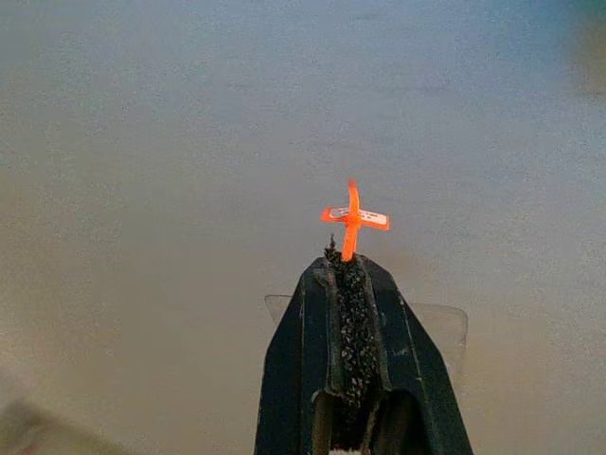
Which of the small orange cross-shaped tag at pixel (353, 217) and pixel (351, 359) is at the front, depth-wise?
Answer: Pretty sure it's pixel (351, 359).
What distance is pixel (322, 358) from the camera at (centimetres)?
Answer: 7.3 cm, roughly.
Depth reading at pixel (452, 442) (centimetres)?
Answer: Looks like 6.0 cm.
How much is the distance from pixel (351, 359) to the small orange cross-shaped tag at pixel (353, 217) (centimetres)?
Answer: approx 5.2 cm
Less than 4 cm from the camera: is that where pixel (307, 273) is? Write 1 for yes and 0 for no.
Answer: 0
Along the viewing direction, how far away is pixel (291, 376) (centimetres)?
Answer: That's 7.0 cm.
